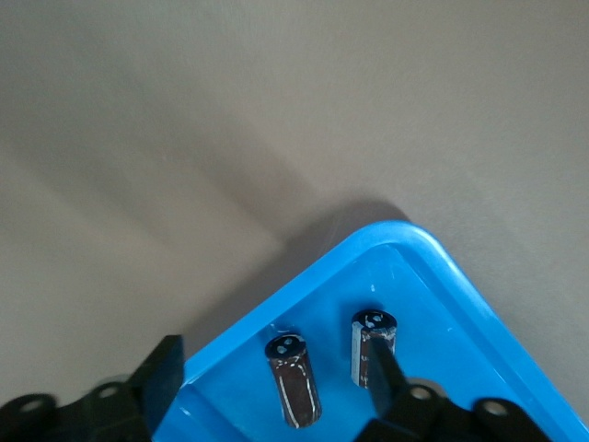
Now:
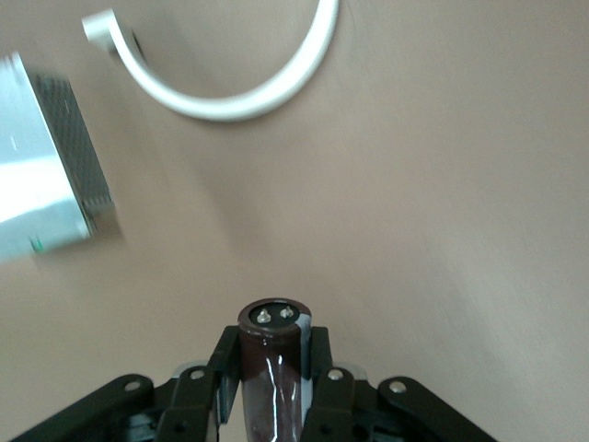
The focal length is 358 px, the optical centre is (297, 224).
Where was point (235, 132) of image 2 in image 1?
out of view
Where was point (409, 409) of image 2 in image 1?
on the gripper
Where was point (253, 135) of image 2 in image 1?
out of view
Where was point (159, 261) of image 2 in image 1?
out of view
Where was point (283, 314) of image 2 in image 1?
moved
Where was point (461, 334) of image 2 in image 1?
out of view
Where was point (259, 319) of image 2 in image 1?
moved
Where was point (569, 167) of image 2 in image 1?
out of view
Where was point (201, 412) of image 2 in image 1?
on the gripper
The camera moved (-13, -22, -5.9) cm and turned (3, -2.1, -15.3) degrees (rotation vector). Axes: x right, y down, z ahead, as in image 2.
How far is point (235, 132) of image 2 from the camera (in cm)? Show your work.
Match in image 1: out of view, so can't triangulate
Depth: about 27.0 cm
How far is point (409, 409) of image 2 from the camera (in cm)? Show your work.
Match in image 1: it moves with the camera, so can't triangulate
Depth: about 9.9 cm
